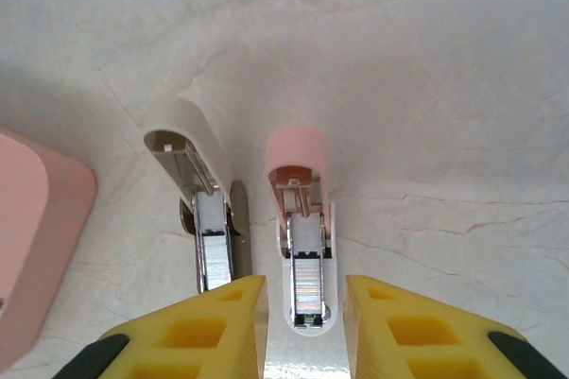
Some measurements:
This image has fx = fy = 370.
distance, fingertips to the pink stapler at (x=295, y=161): 46 millimeters
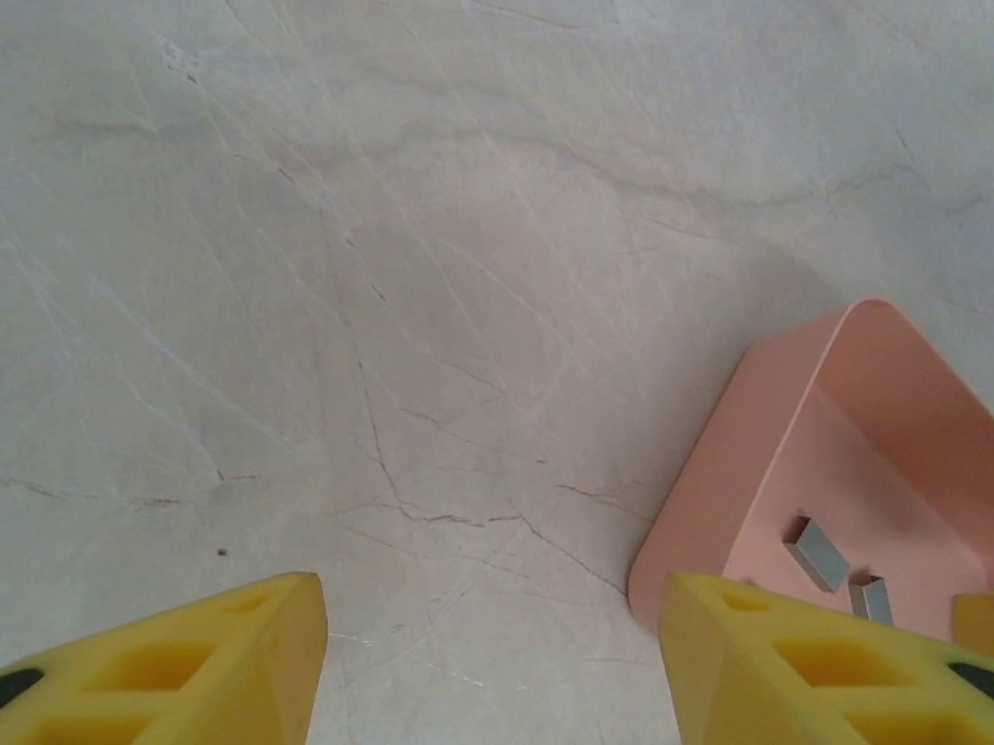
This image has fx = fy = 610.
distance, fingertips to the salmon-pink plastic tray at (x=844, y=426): 200 millimeters
